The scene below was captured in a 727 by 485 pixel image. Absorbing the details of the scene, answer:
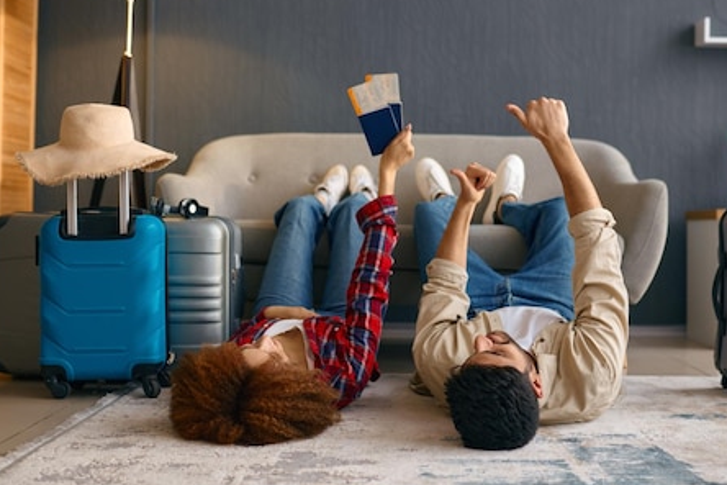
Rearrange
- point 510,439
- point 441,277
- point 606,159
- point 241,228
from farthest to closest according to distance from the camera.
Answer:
point 606,159, point 241,228, point 441,277, point 510,439

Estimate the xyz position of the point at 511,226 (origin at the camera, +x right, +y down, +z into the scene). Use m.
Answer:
(0.53, -0.06, 3.08)

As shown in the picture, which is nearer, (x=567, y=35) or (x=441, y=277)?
(x=441, y=277)

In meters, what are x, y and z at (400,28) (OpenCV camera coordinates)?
(0.18, -1.04, 4.16)

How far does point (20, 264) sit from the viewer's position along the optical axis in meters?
2.68

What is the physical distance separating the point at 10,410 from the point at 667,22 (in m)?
3.33

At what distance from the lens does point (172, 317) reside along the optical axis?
2695 millimetres

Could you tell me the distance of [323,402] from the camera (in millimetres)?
1917

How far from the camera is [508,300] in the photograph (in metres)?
2.59

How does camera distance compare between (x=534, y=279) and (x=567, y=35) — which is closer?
(x=534, y=279)

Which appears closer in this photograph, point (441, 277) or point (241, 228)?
point (441, 277)

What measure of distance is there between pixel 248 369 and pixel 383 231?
0.63m

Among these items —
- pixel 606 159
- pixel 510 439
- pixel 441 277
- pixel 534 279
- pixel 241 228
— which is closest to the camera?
pixel 510 439

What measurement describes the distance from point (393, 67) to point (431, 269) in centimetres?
213

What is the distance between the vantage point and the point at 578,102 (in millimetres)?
4123

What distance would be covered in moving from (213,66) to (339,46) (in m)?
0.61

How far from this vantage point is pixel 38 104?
4.24m

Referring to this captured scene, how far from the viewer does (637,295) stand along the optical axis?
3240mm

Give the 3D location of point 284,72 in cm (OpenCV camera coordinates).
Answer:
(-38, -82, 419)

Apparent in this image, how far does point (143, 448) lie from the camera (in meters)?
1.87

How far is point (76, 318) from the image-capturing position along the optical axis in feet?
8.12

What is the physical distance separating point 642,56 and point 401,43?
46.2 inches

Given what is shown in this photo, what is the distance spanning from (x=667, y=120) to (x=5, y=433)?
10.6 feet
